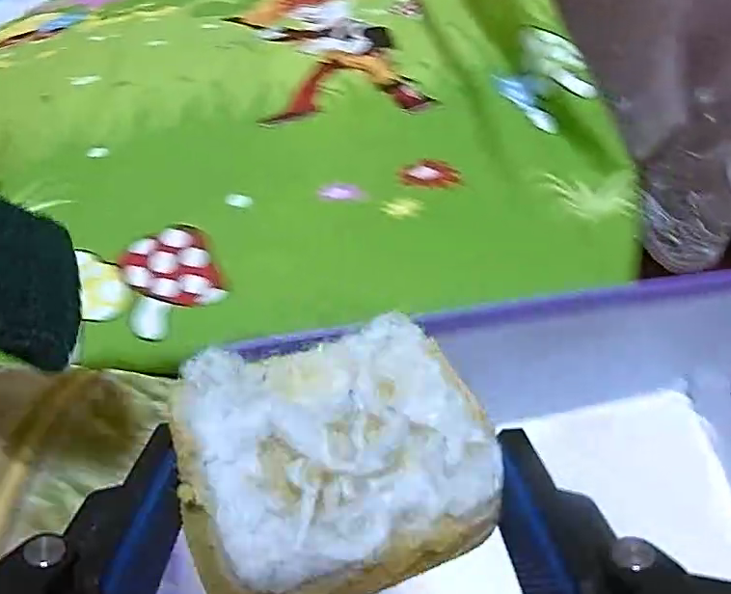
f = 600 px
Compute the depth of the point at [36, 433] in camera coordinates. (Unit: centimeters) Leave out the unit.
18.3

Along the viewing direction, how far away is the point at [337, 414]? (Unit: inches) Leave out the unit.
4.2

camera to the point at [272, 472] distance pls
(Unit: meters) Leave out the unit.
0.096

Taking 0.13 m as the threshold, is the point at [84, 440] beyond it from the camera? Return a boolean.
true

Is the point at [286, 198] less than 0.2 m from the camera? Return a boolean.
false

